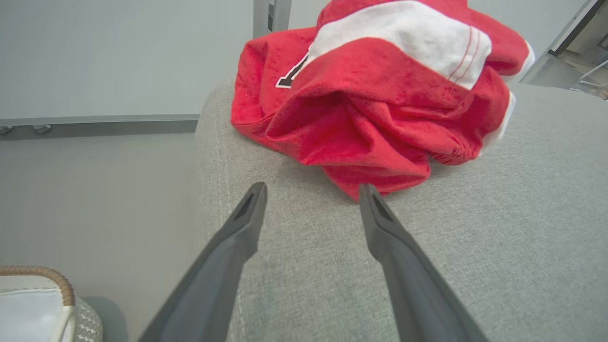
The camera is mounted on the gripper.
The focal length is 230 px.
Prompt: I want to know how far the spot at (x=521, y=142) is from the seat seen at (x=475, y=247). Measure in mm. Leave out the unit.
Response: 191

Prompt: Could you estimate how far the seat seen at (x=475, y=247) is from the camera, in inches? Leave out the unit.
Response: 6.6

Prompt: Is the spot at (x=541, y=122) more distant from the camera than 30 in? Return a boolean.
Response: False

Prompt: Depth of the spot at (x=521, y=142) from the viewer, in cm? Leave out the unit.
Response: 27.0

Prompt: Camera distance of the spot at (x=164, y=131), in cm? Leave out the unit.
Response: 68.0

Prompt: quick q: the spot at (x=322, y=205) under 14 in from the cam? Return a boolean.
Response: True

